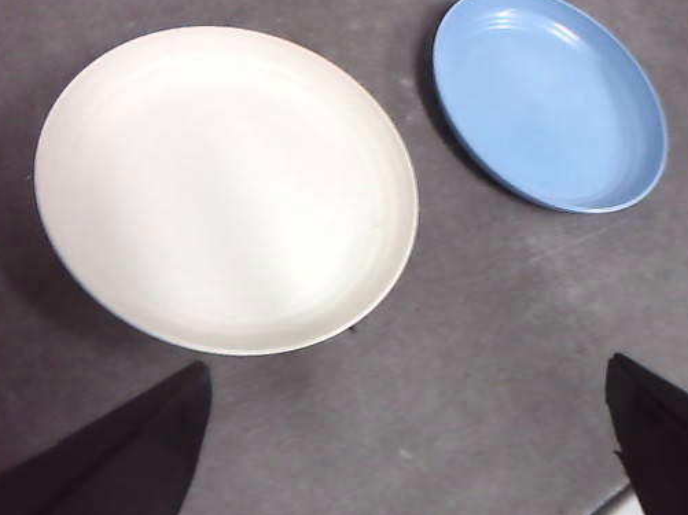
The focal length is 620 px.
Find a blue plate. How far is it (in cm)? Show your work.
Position in the image: (548, 100)
Endpoints: (453, 6), (643, 195)
Apparent size = √((643 − 453)² + (195 − 6)²) = 268 px
True size ≈ 19.9 cm
Depth = focal length × true size / apparent size = 620 × 19.9 / 268 = 46.0 cm
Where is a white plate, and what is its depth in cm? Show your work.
Position in the image: (225, 184)
Endpoints: (36, 190), (415, 190)
Apparent size = 415 − 36 = 379 px
True size ≈ 20.1 cm
Depth = focal length × true size / apparent size = 620 × 20.1 / 379 = 32.9 cm
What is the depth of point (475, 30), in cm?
48.5
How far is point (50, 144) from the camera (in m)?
0.310
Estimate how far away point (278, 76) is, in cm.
39.4
